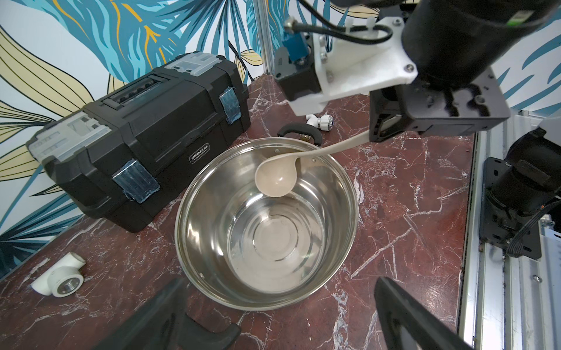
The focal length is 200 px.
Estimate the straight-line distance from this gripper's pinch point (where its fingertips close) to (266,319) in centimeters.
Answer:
25.6

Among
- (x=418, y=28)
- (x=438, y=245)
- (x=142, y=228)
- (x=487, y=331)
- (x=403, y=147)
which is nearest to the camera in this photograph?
(x=418, y=28)

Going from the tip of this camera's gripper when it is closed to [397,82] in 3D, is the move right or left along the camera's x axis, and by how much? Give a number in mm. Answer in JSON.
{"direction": "right", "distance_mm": 77}

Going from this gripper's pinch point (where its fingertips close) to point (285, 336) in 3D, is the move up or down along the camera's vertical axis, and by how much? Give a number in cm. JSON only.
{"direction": "down", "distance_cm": 16.9}

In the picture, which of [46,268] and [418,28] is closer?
[418,28]

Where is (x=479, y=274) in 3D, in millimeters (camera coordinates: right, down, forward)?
(306, 144, 302)

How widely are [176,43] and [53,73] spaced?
0.270m

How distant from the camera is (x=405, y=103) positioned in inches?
4.98

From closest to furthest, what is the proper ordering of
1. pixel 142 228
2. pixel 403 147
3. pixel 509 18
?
1. pixel 509 18
2. pixel 142 228
3. pixel 403 147

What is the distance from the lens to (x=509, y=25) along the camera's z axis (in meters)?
0.093

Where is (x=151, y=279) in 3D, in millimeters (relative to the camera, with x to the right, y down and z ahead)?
(-232, 179, 353)

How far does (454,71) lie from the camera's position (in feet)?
0.393

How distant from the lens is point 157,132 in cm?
36.6

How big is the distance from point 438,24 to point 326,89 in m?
0.067

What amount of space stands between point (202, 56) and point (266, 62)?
402 mm

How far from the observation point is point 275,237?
37.6cm

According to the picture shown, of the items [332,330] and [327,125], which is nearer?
[332,330]

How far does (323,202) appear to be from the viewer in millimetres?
367

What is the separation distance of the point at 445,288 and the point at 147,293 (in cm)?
48.2

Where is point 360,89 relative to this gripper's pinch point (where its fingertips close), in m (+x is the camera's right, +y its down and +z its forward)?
(0.056, -0.106, 0.043)

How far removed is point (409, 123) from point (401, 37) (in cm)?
5.7

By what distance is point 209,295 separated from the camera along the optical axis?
0.216m

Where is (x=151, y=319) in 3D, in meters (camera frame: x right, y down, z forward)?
(-0.046, 0.049, 0.070)

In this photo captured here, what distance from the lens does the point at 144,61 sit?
495mm

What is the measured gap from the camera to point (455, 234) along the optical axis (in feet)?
1.123

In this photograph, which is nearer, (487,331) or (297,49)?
(297,49)

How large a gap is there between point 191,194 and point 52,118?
35.8 centimetres
